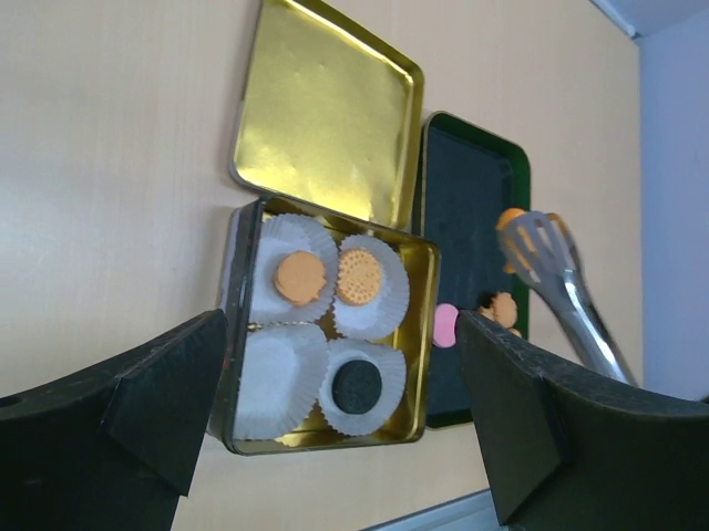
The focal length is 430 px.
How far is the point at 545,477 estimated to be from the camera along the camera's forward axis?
82mm

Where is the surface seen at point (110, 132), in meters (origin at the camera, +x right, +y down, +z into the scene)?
(-0.160, -0.091, 0.278)

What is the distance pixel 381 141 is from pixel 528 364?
351mm

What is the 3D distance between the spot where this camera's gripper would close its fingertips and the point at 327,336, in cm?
20.0

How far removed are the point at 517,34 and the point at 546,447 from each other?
61.4 cm

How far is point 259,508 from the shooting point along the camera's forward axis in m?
0.33

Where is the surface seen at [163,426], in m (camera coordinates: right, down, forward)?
(-0.046, 0.037, 0.103)

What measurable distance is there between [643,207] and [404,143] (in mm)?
583

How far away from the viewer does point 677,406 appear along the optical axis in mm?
65

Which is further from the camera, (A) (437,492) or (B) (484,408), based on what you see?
(A) (437,492)

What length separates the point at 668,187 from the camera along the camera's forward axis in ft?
2.47

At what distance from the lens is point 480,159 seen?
499 millimetres

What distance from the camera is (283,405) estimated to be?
32.4 cm

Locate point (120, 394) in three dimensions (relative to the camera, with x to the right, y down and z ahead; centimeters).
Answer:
(-4.6, 2.4, 8.4)

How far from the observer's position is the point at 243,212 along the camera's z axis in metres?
0.30

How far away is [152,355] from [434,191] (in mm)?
387

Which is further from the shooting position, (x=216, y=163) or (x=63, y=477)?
(x=216, y=163)

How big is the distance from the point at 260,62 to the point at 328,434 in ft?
0.98

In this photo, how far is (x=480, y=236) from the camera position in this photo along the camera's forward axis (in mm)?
491

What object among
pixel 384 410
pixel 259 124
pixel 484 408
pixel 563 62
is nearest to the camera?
pixel 484 408

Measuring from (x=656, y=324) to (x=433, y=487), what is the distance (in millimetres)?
551

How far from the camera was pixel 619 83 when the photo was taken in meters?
0.74

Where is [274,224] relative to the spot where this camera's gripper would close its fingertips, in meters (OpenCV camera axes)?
(-0.056, -0.052, 0.170)

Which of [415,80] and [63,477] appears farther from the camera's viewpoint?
[415,80]

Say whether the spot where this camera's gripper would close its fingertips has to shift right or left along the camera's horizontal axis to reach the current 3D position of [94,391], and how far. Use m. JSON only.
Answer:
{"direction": "left", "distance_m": 0.043}

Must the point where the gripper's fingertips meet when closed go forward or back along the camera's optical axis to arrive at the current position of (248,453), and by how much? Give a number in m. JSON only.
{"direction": "forward", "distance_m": 0.117}

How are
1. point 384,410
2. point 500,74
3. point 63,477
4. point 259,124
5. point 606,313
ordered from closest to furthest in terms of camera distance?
point 63,477
point 259,124
point 384,410
point 500,74
point 606,313
